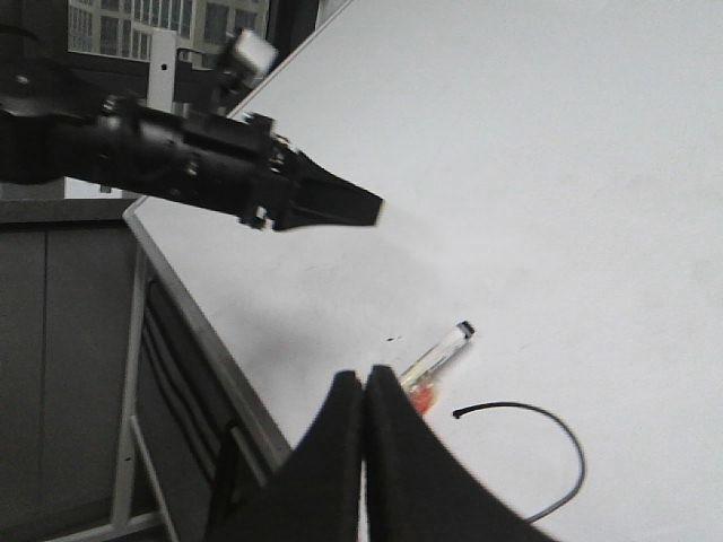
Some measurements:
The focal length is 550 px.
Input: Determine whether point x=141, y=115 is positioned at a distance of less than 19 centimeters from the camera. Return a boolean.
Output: false
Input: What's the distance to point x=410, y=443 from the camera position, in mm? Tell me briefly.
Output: The camera is separated from point x=410, y=443 by 82 millimeters.
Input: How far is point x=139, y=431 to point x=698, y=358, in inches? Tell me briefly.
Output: Straight-line distance, point x=139, y=431 to point x=698, y=358: 38.4 inches.
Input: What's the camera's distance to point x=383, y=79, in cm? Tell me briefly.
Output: Point x=383, y=79 lies at roughly 76.7 centimeters from the camera.
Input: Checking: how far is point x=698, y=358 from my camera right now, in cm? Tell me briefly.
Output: Measured from the camera, point x=698, y=358 is 36.4 centimeters away.
